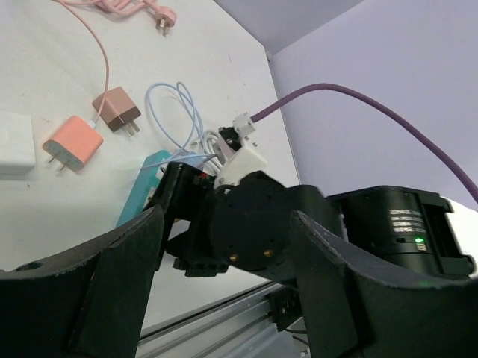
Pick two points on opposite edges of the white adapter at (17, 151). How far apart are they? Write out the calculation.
True size ≈ 5.4 cm
Opposite edges: (17, 114), (17, 174)
Size in the image = 174 - 114 = 60 px
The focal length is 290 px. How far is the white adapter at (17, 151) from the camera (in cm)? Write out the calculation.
Depth = focal length * true size / size in the image = 290 * 5.4 / 60 = 26.1 cm
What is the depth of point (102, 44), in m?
0.407
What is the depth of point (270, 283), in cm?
56.9
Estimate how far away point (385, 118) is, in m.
0.800
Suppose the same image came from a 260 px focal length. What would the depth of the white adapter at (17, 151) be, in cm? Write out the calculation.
Depth = focal length * true size / size in the image = 260 * 5.4 / 60 = 23.4 cm
